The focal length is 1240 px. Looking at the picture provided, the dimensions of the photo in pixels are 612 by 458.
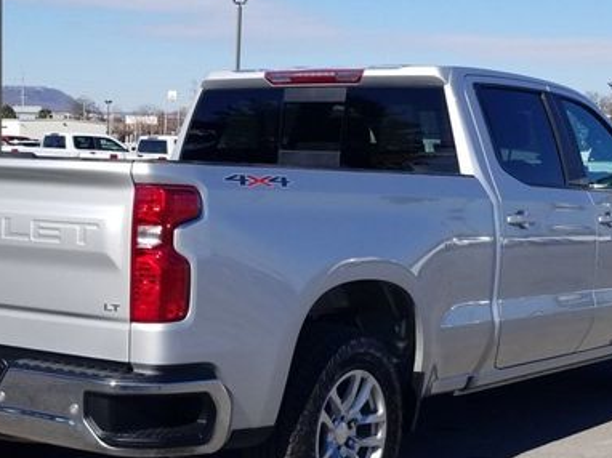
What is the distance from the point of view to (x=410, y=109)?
6.52 metres

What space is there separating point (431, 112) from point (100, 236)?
2.53 meters

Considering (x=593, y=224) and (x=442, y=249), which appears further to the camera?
(x=593, y=224)

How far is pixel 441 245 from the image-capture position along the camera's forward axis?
18.8ft

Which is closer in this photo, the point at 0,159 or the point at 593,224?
the point at 0,159

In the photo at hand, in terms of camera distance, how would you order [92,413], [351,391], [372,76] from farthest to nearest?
[372,76]
[351,391]
[92,413]

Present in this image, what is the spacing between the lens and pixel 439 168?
6.38m

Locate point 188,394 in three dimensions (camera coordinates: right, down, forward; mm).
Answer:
(-423, 596, 4451)

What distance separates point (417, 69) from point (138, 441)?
2834 mm

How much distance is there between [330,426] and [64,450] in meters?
1.95

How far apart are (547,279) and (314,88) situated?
5.31ft

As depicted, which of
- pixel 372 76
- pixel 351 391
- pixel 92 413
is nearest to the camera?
pixel 92 413

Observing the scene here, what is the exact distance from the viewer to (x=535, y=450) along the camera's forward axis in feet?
22.8

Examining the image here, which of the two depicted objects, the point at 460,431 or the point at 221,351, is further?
the point at 460,431

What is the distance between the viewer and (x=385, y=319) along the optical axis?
5718 mm

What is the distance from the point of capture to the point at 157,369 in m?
4.40

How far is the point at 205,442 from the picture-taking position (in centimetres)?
455

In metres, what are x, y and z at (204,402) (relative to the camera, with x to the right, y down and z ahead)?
(-0.37, 0.64, 4.55)

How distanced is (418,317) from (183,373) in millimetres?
1536

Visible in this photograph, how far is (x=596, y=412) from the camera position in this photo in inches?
317

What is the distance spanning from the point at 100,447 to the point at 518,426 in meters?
3.79

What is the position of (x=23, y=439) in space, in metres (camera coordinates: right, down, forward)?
(-1.08, 0.80, 4.70)

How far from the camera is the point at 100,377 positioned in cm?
440
